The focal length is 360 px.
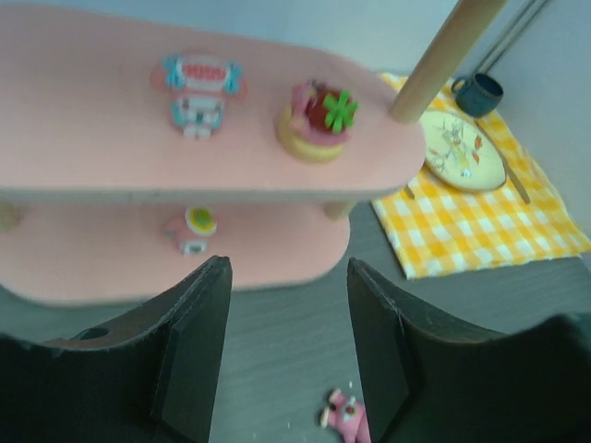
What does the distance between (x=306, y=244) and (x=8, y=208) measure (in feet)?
0.972

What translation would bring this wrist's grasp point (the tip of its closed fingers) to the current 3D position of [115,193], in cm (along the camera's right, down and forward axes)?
(-10.5, -3.6, 6.7)

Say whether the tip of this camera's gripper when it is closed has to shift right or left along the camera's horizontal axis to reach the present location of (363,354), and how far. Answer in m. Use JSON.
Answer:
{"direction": "right", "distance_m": 0.026}

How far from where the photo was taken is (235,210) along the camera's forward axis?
42.9cm

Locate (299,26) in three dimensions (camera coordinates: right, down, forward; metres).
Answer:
(0.006, -0.340, 0.621)

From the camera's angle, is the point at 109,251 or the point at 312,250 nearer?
the point at 109,251

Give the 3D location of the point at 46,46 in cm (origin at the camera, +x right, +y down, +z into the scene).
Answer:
(-17.4, -12.4, 25.0)

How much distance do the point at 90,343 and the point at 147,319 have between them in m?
0.021

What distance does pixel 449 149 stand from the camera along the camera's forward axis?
0.670 m

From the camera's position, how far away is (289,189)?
25.5cm

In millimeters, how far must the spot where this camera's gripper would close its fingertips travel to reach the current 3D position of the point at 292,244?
280

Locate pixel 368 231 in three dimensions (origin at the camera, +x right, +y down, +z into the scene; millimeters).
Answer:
(103, 11, 515)

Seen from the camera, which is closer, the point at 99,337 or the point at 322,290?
the point at 99,337

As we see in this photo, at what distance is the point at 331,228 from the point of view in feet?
1.512

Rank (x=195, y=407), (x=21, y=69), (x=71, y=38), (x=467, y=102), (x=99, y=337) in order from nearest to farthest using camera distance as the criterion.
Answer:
(x=99, y=337) < (x=195, y=407) < (x=21, y=69) < (x=71, y=38) < (x=467, y=102)

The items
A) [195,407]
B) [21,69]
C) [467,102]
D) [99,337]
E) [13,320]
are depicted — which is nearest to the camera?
[99,337]

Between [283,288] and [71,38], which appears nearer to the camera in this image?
[71,38]

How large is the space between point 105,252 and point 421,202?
45.1 cm

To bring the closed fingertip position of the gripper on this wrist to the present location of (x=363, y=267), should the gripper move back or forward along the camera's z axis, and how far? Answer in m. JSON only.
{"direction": "back", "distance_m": 0.018}

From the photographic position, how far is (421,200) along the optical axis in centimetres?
58.0

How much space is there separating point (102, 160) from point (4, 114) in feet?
0.200

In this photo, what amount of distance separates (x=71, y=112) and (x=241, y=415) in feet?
0.958

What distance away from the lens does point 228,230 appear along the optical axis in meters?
0.412

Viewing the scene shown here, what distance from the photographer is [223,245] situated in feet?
1.312

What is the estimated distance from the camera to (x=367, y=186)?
0.280 metres

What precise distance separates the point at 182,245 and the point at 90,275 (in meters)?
0.088

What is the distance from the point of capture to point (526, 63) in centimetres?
74.3
